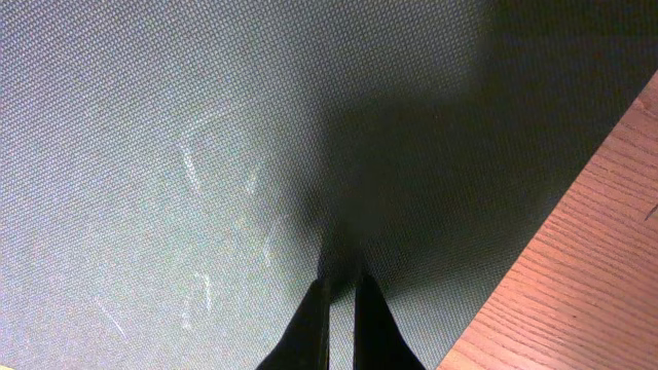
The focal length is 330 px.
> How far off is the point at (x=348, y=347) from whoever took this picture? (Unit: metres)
0.106 meters
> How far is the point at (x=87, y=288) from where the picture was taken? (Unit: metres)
0.099 meters
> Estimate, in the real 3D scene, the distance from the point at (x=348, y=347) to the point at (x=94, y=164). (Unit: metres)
0.090 meters
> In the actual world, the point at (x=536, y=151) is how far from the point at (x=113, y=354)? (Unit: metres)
0.140 meters
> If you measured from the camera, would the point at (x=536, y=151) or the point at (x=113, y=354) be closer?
the point at (x=536, y=151)
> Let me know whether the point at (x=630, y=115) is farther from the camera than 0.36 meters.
no
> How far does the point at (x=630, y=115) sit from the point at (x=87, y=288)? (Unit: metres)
0.230 meters
